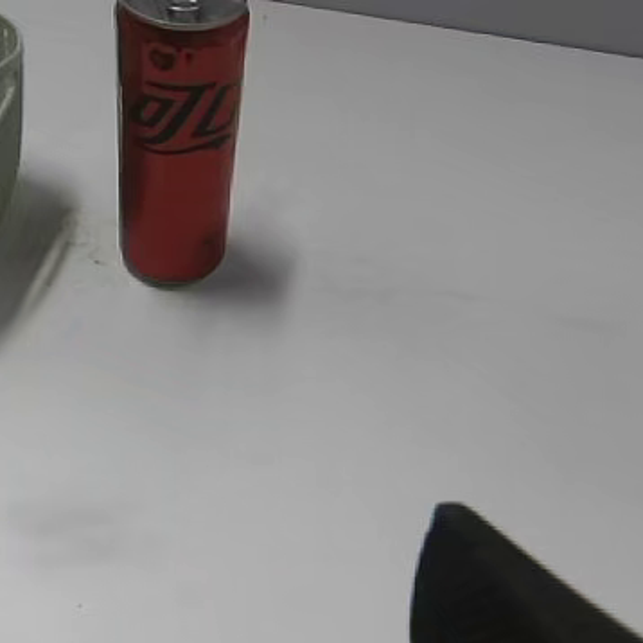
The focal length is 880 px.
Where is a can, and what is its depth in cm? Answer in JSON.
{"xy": [178, 45], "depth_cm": 34.5}
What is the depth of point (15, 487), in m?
0.366
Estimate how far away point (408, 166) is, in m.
0.518
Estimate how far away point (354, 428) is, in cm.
39.4
